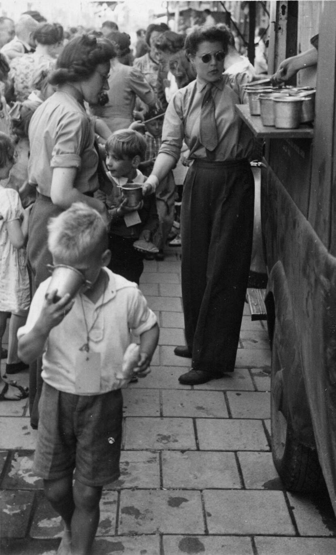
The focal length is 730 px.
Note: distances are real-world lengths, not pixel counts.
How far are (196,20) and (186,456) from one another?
10.3 metres

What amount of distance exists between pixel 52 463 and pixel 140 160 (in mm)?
2108

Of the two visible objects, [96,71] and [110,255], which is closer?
[110,255]

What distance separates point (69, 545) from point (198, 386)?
1902mm

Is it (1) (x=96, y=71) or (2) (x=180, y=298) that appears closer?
(1) (x=96, y=71)

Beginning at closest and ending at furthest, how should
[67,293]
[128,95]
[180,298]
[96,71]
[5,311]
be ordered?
[67,293] < [96,71] < [5,311] < [180,298] < [128,95]

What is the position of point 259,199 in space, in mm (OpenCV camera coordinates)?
(773, -660, 6148)

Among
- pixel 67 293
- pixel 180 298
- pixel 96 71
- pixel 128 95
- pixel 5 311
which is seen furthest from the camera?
pixel 128 95

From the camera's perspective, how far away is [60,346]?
8.34 ft

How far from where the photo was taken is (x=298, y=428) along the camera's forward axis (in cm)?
293

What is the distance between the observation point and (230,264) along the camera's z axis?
14.9ft

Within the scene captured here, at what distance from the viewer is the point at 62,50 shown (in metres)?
3.61

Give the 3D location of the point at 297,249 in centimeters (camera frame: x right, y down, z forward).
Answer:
(51, -11, 287)

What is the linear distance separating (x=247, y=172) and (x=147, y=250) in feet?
2.83

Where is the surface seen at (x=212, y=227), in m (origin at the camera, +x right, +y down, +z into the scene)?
(0.28, -0.31, 4.55)

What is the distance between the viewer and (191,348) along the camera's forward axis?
4.95 metres

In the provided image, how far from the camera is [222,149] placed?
443 cm

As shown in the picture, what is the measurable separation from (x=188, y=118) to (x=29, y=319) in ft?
7.88

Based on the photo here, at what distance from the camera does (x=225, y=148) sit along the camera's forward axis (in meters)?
4.42

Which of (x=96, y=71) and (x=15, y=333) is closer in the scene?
(x=96, y=71)

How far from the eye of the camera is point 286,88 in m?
3.43

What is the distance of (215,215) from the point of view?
4.51 m

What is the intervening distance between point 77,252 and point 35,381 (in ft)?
5.55
